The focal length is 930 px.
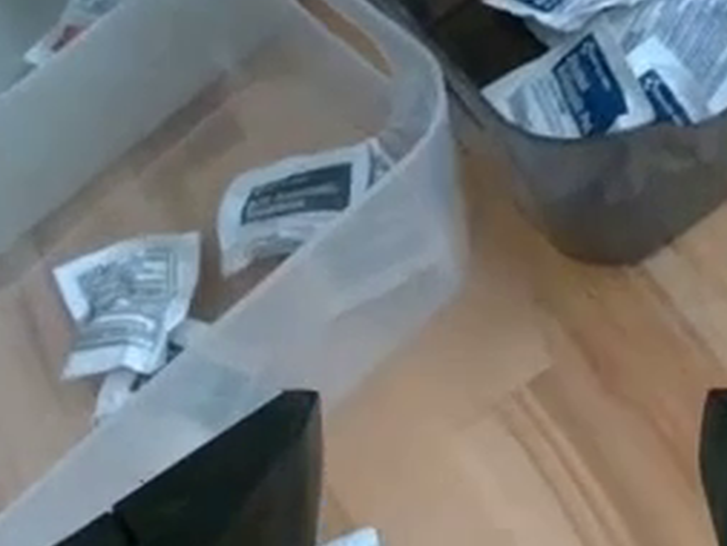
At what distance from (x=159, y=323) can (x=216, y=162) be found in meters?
0.070

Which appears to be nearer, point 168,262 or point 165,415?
point 165,415

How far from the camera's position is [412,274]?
0.262 meters

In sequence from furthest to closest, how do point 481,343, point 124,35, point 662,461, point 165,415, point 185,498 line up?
point 124,35 → point 481,343 → point 662,461 → point 165,415 → point 185,498

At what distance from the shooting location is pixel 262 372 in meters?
0.240

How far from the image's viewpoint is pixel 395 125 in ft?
0.937

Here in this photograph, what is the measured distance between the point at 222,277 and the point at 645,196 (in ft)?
0.455

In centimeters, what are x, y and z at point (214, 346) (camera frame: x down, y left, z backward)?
(1.6, 3.3, -21.4)

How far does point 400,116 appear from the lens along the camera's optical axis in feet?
0.906

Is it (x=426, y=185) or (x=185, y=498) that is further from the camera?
(x=426, y=185)

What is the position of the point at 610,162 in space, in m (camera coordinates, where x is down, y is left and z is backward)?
(-0.027, -0.060, -0.223)

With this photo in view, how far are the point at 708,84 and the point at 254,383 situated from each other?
0.166 metres

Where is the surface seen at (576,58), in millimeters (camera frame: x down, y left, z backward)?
(-69, -69, -298)

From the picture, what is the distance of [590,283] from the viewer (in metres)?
0.277

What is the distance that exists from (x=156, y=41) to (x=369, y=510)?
17.0 centimetres

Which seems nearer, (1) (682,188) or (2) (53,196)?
(1) (682,188)

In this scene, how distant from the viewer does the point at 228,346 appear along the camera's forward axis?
219mm

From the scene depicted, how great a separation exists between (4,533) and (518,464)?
0.432 ft

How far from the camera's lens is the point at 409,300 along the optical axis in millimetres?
272

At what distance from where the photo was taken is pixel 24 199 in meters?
0.333

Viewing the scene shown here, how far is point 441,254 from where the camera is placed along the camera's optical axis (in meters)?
0.267

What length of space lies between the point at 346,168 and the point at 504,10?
0.081 meters

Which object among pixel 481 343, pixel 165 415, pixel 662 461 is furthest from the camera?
pixel 481 343
